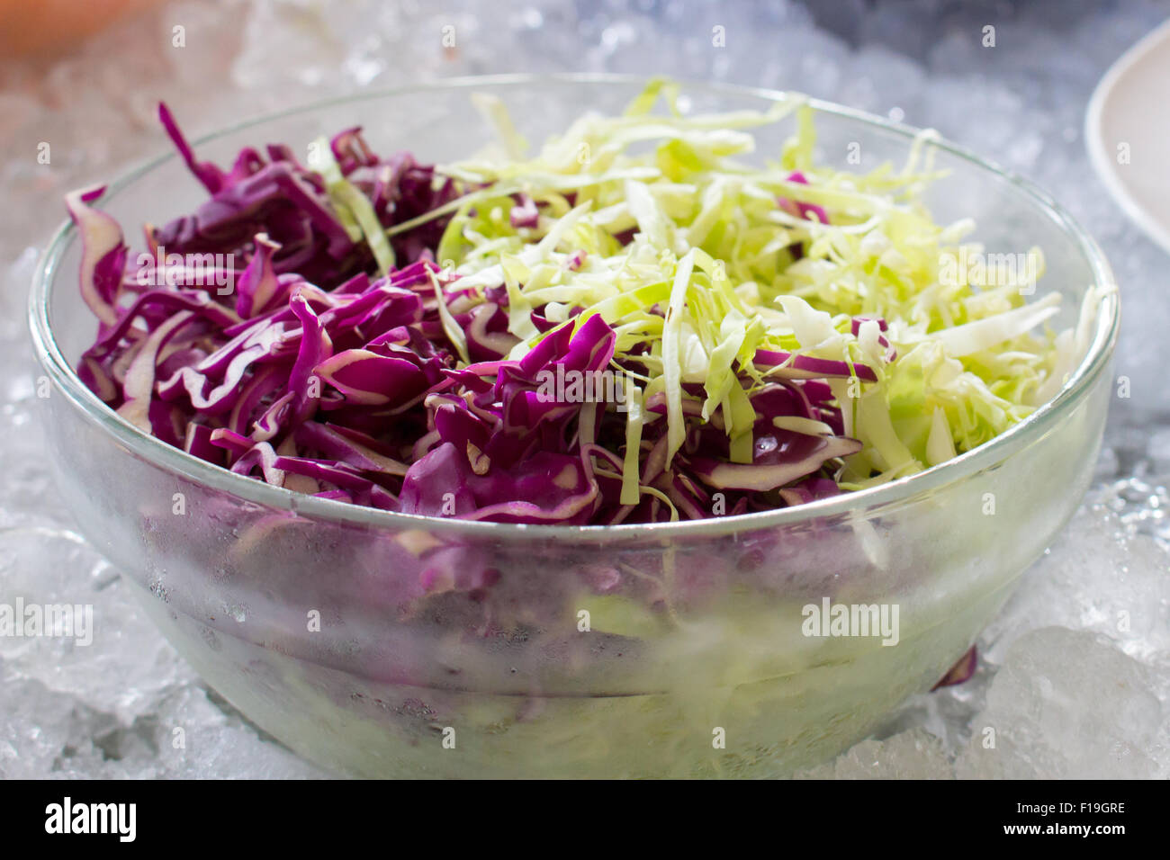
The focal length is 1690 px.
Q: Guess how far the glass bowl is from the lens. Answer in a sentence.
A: The z-distance from the camera to the glass bowl is 331 mm.
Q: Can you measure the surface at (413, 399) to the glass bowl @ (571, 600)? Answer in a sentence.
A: The surface at (413, 399) and the glass bowl @ (571, 600) sit about 70 mm from each other.
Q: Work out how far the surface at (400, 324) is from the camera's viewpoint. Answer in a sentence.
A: The estimated depth of the surface at (400, 324) from the camera is 391 mm.
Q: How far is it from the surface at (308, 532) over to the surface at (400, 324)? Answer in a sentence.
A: The direct distance between the surface at (308, 532) and the surface at (400, 324) works out to 72 mm.
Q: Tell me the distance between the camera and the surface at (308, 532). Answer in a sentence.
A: The distance between the lens and the surface at (308, 532) is 337 mm.
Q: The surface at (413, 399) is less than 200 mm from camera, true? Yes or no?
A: No
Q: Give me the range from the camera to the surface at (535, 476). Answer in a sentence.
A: The z-distance from the camera to the surface at (535, 476) is 349 mm.
